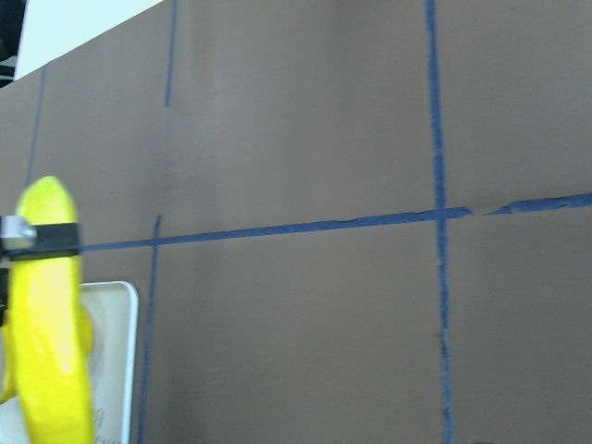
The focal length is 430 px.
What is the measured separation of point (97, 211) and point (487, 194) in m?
0.598

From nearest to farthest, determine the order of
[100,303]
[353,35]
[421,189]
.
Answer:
1. [421,189]
2. [353,35]
3. [100,303]

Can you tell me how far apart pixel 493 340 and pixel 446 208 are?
0.401 ft

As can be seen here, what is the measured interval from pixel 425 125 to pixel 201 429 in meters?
0.434

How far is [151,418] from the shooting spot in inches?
22.23

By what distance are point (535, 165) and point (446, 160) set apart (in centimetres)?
7.5

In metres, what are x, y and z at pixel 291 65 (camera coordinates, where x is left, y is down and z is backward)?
(0.007, -0.193, -0.530)

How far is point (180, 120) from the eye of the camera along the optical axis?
2.067 ft

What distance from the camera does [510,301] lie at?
0.359 meters

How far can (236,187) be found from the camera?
549 mm

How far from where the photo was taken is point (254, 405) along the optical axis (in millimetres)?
480

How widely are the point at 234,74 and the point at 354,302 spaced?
0.351m

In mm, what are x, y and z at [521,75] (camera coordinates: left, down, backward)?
(-201, -130, -382)

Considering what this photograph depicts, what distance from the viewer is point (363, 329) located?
1.394ft

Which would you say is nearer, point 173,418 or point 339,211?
point 339,211

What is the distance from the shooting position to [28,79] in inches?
37.11

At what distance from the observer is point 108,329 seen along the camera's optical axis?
0.639 metres

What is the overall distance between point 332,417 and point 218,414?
0.503 ft

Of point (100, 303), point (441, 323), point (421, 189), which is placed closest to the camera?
point (441, 323)

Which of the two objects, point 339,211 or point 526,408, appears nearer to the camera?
point 526,408

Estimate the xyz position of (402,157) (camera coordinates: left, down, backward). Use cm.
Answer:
(-10.7, -6.3, -43.1)

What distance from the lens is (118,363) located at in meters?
0.613

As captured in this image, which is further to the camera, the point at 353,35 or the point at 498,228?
the point at 353,35
